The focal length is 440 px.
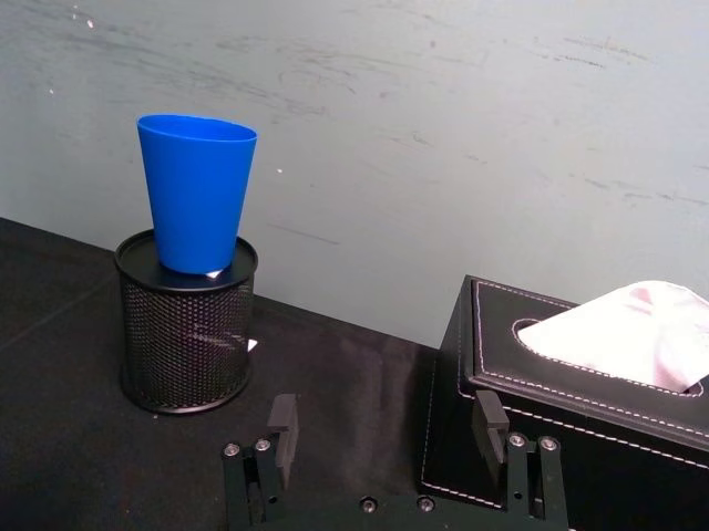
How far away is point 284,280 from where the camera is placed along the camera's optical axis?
73.5cm

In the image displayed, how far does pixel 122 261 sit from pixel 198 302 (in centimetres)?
5.3

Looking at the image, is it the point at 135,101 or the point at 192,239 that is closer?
the point at 192,239

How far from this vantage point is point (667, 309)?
25.1 cm

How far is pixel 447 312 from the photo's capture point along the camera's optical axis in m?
0.68

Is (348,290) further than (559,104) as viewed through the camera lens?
Yes

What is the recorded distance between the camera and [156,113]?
2.192 ft

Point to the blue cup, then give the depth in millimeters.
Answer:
(196,189), 227 millimeters

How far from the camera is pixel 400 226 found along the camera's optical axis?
0.64 metres

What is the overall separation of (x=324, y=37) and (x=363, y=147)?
0.15 metres

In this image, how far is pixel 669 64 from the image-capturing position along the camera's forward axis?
18.78 inches

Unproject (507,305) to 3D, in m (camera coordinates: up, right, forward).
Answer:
(-0.027, 0.106, 0.301)

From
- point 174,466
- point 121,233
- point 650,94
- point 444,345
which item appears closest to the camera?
point 174,466

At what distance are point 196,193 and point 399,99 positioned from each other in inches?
16.16

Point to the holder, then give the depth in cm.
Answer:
(185, 328), 25.0 cm

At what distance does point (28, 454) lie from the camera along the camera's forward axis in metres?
0.24

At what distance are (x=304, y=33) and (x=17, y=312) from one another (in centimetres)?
45.5

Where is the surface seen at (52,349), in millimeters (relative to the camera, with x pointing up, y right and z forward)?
(-60, -217, 312)

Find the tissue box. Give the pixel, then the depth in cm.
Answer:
(576, 409), 21.6 cm

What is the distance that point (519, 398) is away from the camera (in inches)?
8.58
